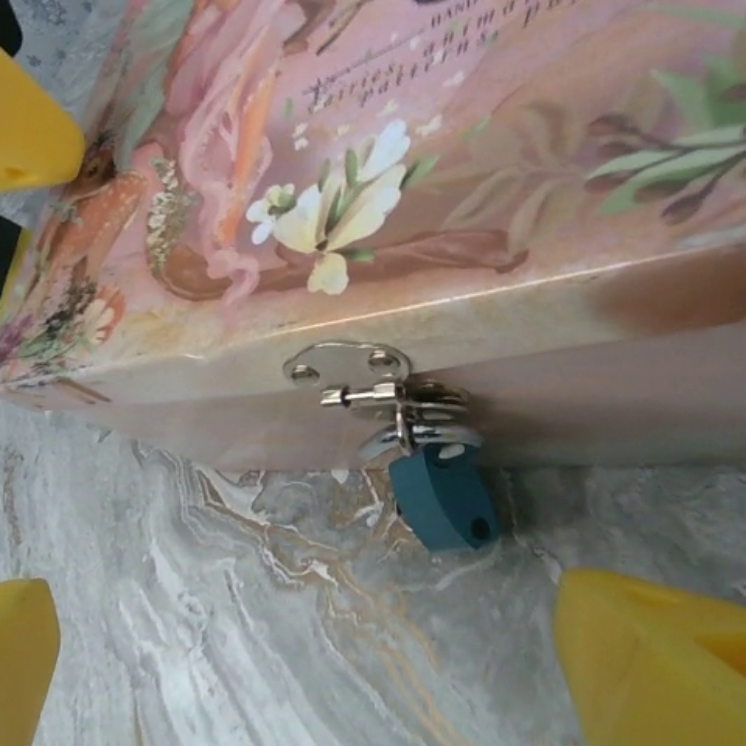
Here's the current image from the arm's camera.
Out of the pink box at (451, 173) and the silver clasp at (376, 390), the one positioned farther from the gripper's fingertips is the pink box.
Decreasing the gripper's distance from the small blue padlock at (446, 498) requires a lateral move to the right.
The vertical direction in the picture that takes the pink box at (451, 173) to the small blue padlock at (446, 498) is down.
